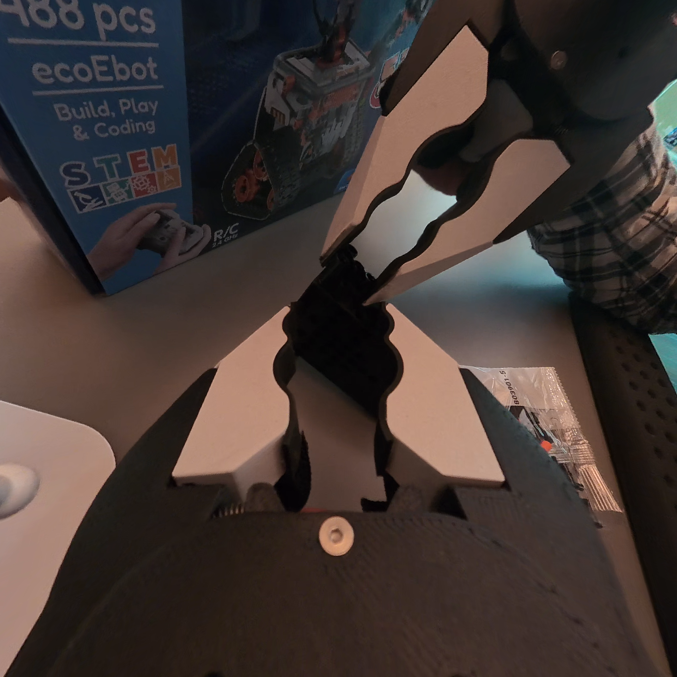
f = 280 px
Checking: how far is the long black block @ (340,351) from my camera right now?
approx. 162 mm

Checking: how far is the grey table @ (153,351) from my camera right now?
approx. 170 mm

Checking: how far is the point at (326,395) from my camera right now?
approx. 192 mm

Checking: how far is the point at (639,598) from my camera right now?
approx. 195 mm

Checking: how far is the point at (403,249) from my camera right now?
approx. 294 mm

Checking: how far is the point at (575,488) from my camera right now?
approx. 212 mm

